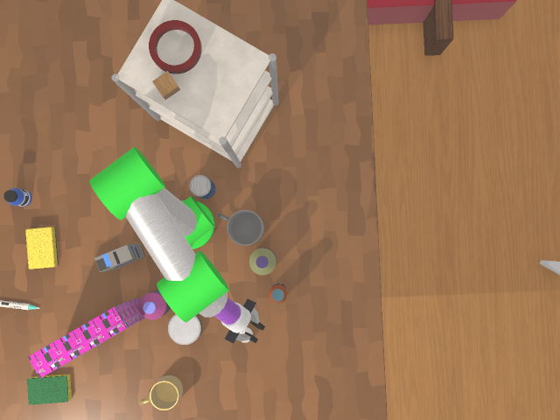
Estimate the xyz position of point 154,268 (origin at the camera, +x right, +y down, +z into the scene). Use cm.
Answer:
(-32.8, 15.2, 202.4)

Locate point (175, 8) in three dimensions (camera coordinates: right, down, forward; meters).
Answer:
(-0.207, -0.399, 1.532)

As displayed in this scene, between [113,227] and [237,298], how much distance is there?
0.375 m

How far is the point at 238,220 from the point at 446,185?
100.7 centimetres

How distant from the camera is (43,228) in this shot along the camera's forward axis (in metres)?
1.994

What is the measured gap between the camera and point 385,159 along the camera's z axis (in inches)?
108.10

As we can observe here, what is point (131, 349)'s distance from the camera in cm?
201.7

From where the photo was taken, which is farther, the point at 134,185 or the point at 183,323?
the point at 183,323

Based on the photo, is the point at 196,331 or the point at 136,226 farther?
the point at 196,331

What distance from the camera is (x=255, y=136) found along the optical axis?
2026 millimetres

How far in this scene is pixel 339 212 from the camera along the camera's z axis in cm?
202.6

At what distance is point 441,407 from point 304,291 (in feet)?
3.216

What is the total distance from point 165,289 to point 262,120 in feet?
2.253

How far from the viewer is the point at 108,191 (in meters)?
1.428

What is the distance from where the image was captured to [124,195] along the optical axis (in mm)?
1433

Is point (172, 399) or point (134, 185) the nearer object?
point (134, 185)

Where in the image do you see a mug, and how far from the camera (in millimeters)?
(244, 227), 2023 millimeters

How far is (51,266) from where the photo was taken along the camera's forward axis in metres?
1.990

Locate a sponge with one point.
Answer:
(41, 248)
